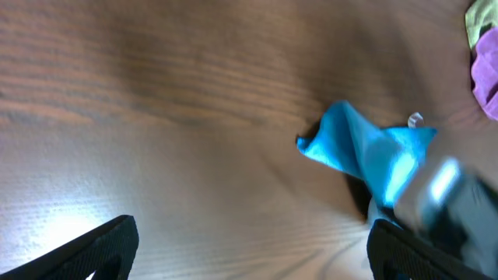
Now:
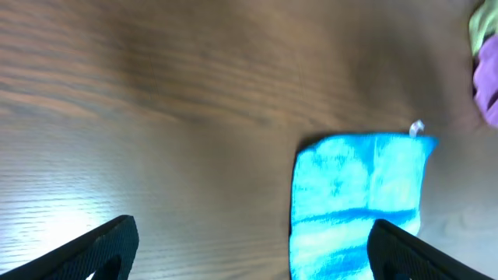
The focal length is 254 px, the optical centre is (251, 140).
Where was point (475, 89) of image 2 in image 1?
[474, 83]
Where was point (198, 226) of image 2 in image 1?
[197, 228]
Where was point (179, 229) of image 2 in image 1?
[178, 231]
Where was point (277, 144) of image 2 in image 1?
[274, 144]
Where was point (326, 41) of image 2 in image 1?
[320, 40]
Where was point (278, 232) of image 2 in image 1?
[278, 231]
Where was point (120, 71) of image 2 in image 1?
[115, 76]
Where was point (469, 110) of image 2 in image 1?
[468, 103]
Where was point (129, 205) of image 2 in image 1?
[128, 208]
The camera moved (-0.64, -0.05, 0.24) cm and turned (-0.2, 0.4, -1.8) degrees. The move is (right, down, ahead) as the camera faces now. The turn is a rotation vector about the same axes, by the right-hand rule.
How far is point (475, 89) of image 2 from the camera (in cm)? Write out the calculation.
Same point in image 1: (474, 83)
Lens distortion: small
Without the rotation = (474, 83) rotated by (0.2, -0.4, 1.8) degrees = (473, 89)
Parallax in x = 473 − 475 = -2 px, too small to triangulate
Estimated depth ≈ 52.8 cm
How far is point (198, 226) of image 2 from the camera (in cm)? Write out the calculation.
Same point in image 1: (197, 228)
Lens distortion: small
Without the rotation = (197, 228) rotated by (0.2, -0.4, 1.8) degrees = (192, 225)
Parallax in x = 192 − 198 = -6 px, too small to triangulate
Estimated depth ≈ 27.8 cm
